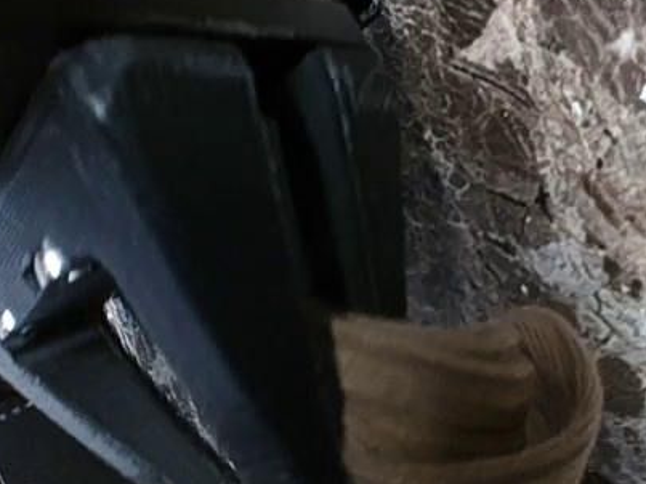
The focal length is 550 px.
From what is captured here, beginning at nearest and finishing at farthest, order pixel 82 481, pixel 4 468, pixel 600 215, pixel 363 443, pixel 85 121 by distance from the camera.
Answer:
pixel 85 121 → pixel 363 443 → pixel 600 215 → pixel 4 468 → pixel 82 481

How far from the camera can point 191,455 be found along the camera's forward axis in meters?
0.076

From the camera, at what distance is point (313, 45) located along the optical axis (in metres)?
0.069

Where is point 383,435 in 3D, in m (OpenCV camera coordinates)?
(0.007, 0.024, 0.064)

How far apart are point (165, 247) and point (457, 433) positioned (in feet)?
0.142

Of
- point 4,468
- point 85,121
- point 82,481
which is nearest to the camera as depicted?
point 85,121

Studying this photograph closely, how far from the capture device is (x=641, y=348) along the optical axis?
0.107 m

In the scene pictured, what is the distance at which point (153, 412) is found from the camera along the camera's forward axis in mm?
77

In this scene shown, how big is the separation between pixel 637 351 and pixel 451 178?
2.38 inches

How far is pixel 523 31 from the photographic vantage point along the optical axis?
11.0 centimetres

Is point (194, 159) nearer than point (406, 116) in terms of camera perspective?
Yes

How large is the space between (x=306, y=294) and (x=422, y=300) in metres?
0.087

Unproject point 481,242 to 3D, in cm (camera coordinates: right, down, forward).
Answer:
(3.8, 0.0, 12.8)

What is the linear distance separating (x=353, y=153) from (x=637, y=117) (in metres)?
0.068

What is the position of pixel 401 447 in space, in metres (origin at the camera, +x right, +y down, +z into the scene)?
(0.009, 0.026, 0.065)

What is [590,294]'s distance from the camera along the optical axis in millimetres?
113

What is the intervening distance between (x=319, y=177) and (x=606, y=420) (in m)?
0.096

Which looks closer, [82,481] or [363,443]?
[363,443]

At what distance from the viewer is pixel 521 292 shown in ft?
0.406

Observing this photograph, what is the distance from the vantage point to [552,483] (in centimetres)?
7.0

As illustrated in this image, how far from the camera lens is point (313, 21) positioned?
71 millimetres

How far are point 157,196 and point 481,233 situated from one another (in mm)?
96

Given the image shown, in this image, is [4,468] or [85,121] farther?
[4,468]
